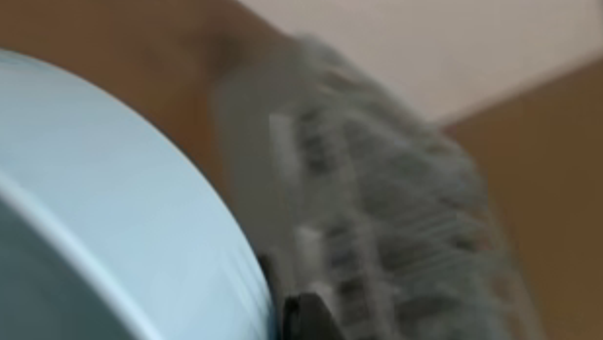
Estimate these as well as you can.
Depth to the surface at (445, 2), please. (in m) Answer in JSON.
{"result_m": 0.793}
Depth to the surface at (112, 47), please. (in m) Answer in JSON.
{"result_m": 0.455}
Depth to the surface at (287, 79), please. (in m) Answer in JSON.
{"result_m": 0.518}
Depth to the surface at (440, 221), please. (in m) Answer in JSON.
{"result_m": 0.744}
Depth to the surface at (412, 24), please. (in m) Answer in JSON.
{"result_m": 0.817}
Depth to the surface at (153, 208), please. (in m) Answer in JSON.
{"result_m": 0.077}
